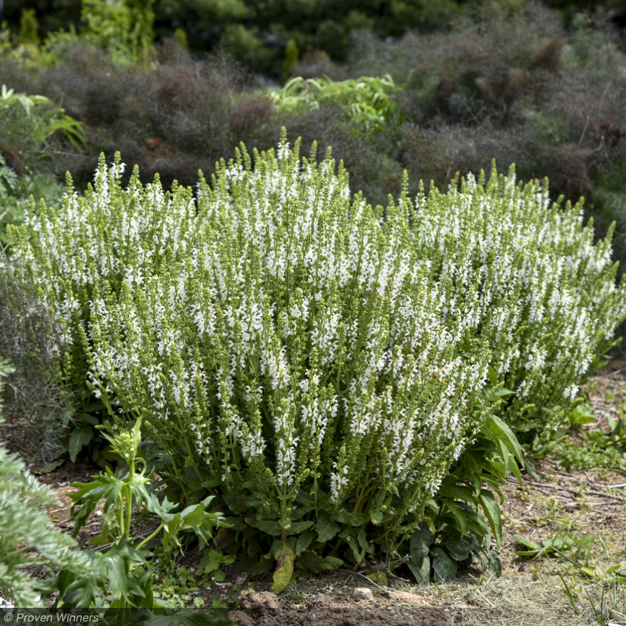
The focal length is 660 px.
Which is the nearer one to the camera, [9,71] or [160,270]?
[160,270]

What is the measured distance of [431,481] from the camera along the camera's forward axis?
7.97ft

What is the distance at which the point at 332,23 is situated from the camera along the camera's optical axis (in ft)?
52.4

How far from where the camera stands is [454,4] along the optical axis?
1421cm

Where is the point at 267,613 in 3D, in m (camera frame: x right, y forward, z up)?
(-0.15, 2.19, -1.00)

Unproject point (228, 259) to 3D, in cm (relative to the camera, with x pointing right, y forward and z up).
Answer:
(-35, 273, 22)

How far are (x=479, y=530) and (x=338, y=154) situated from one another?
170 inches

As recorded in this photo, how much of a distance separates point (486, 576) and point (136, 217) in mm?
2481

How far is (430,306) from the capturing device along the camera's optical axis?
8.91 ft

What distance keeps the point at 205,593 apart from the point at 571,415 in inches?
111

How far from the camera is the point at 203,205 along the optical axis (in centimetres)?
385

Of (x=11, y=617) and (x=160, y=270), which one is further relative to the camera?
(x=160, y=270)

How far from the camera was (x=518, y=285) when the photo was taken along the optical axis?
11.3 ft

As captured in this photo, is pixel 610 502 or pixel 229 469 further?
pixel 610 502

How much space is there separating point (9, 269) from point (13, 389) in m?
0.68

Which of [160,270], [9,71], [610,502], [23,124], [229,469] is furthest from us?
[9,71]

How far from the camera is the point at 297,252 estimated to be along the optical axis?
2.85 m

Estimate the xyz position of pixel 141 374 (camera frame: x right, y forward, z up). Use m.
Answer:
(-0.68, 2.61, -0.24)

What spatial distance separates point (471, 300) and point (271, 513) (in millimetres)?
1474

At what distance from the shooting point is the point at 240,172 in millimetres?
4355

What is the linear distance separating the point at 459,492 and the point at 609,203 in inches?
181

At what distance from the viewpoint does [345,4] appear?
16.6 meters

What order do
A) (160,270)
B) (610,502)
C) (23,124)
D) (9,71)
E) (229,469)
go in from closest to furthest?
1. (229,469)
2. (160,270)
3. (610,502)
4. (23,124)
5. (9,71)
